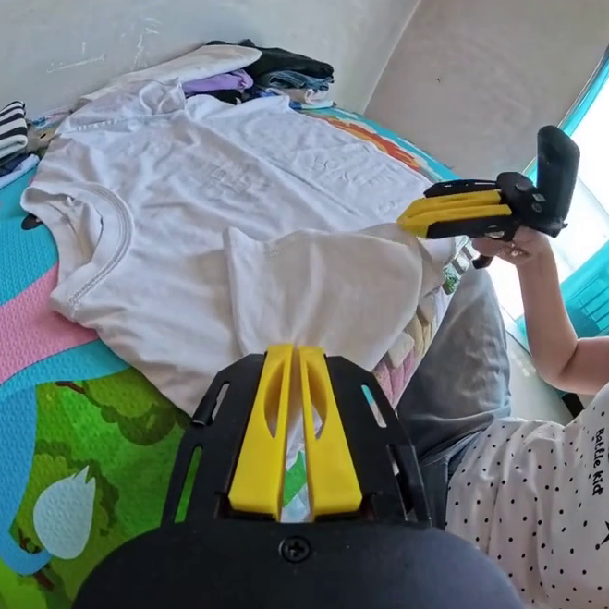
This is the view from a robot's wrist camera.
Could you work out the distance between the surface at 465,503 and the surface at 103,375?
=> About 443 mm
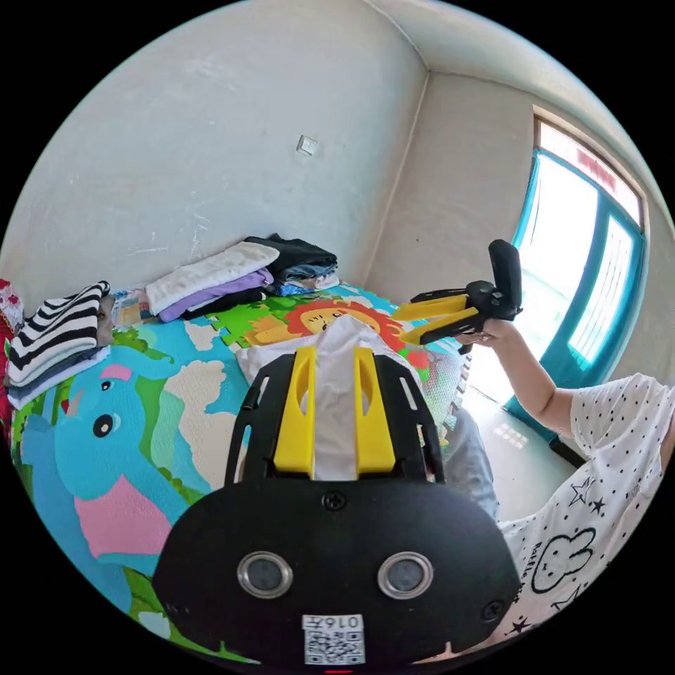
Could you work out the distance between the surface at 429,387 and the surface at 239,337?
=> About 483 mm
